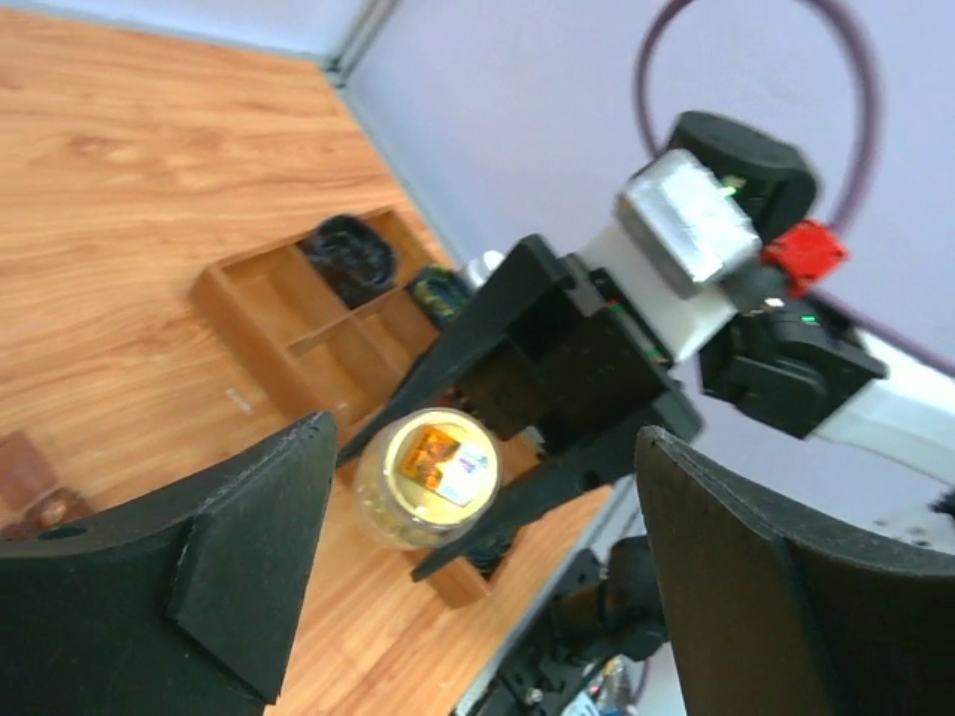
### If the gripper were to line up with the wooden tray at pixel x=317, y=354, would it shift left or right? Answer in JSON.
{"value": "left"}

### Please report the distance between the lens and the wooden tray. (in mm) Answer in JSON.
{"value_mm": 537}

